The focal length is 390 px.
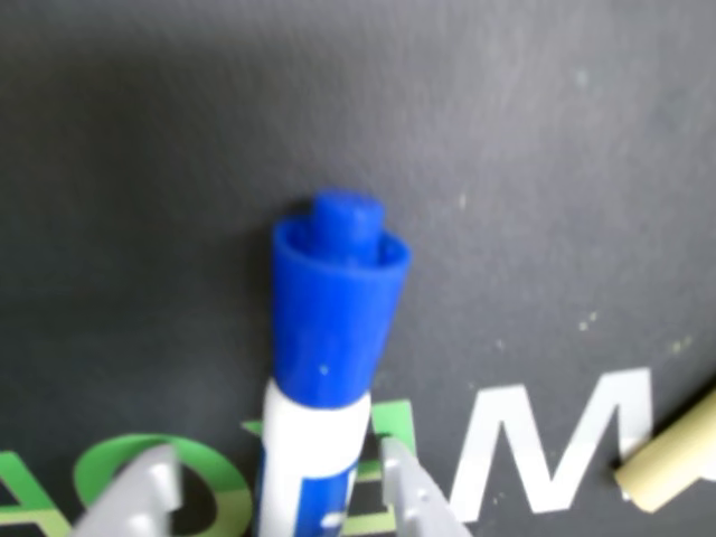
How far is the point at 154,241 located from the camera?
0.058 meters

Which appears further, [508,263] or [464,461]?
[464,461]

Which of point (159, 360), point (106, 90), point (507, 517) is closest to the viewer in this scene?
point (106, 90)

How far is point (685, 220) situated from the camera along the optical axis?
60 mm

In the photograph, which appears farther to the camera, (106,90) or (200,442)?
(200,442)

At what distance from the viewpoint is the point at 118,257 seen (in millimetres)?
59

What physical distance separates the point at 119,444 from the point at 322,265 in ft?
0.218

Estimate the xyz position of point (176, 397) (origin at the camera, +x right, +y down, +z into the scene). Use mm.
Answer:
(-34, 23, 73)

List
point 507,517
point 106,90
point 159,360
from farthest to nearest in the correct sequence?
point 507,517, point 159,360, point 106,90

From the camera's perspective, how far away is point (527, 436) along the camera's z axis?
0.081 m

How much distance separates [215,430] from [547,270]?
68 millimetres

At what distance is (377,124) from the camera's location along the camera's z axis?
5.1 centimetres

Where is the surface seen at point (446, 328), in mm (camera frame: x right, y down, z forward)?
(16, 10, 68)

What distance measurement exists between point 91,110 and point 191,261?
23 mm

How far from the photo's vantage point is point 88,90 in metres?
0.048

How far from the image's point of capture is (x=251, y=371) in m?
0.071

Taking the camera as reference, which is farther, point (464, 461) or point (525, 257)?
point (464, 461)

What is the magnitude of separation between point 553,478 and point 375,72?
9.2 centimetres

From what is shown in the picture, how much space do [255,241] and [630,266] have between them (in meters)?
0.060

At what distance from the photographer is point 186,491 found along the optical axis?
0.086 m

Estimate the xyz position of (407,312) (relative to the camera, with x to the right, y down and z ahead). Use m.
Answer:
(0.009, 0.007, 0.066)

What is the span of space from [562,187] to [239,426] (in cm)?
7.1

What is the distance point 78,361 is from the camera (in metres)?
0.068
